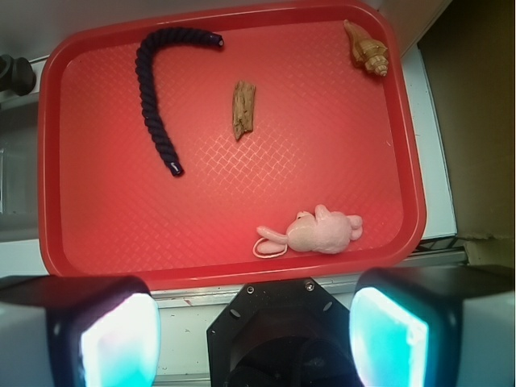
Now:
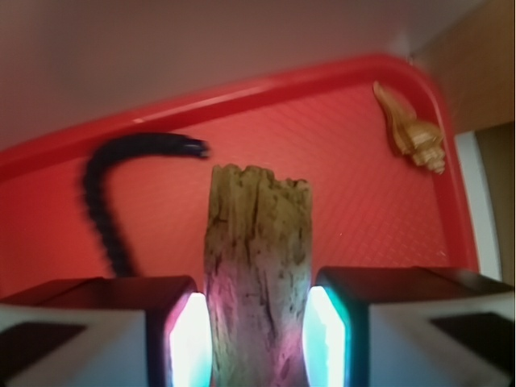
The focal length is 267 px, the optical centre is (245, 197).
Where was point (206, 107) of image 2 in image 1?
[227, 18]
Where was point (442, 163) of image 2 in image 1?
[384, 67]
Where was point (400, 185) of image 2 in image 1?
[357, 89]
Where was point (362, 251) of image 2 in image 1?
[323, 130]
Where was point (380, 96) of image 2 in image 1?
[347, 27]
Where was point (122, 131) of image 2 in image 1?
[172, 26]
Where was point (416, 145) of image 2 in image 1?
[364, 51]
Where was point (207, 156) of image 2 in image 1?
[223, 48]
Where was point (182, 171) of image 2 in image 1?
[204, 57]
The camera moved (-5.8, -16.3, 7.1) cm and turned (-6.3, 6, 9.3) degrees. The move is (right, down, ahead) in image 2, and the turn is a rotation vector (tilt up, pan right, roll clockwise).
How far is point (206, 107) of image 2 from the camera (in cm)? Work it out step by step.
Match in image 1: (227, 18)
Lens distortion: too large to triangulate
Depth by eye ≈ 19.8 cm
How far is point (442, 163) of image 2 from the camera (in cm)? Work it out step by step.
Match in image 1: (384, 67)
Lens distortion: too large to triangulate
Depth by eye ≈ 19.7 cm
